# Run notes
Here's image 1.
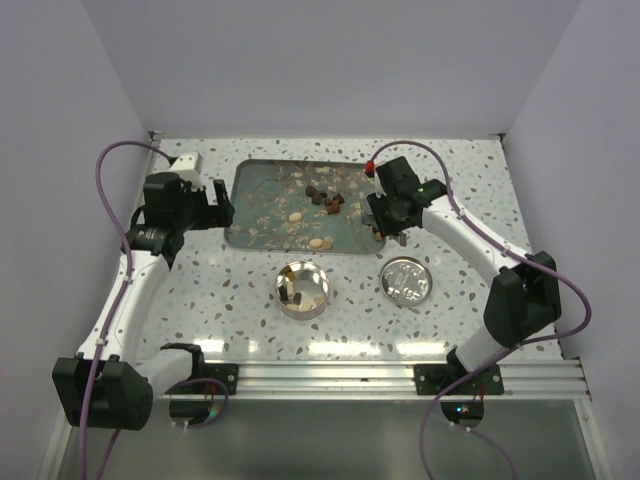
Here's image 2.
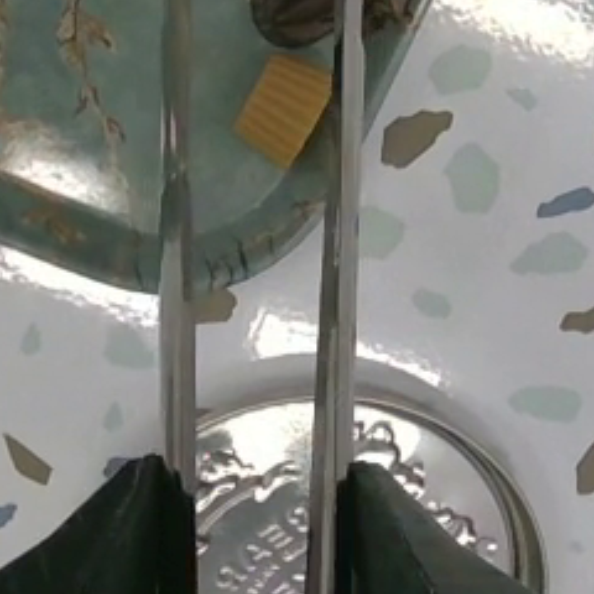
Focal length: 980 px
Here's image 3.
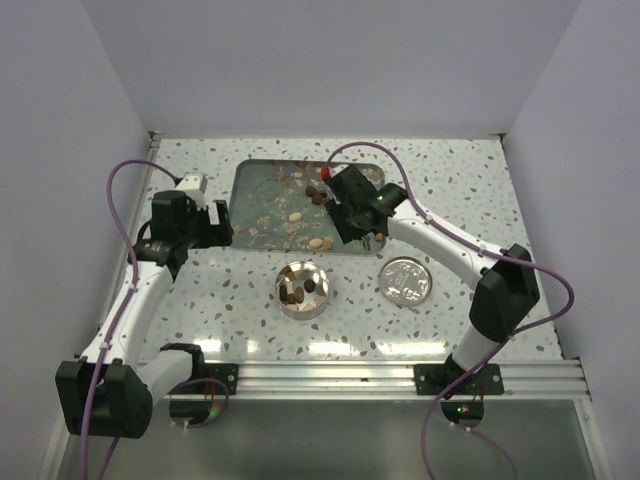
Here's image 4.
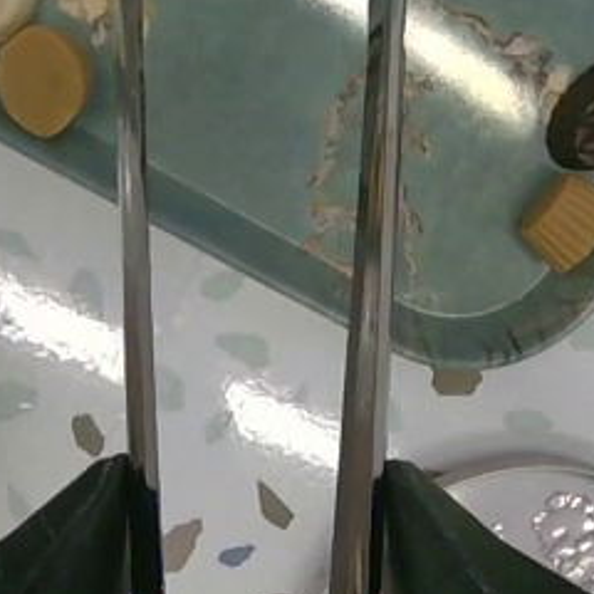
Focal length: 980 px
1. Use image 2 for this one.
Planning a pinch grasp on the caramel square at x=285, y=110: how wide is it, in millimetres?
17 millimetres
